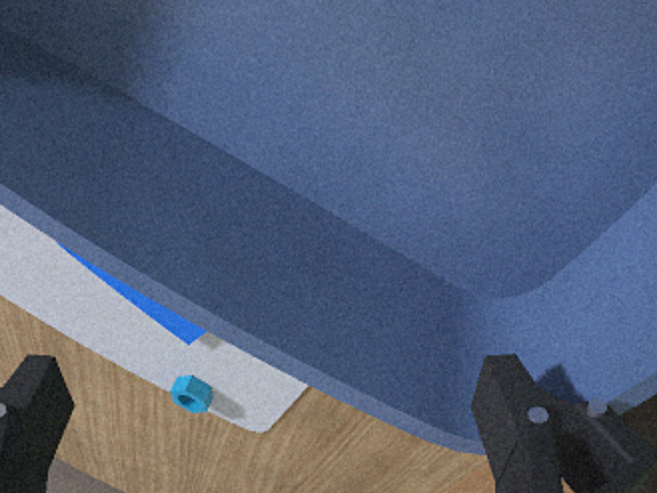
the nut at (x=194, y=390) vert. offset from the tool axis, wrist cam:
3.9 inches down
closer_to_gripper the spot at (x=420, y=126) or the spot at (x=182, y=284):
The spot at (x=182, y=284)
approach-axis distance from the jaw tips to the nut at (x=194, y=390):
3.6 inches
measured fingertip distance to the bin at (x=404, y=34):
3.7 inches
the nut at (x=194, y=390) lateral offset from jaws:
1.8 inches left
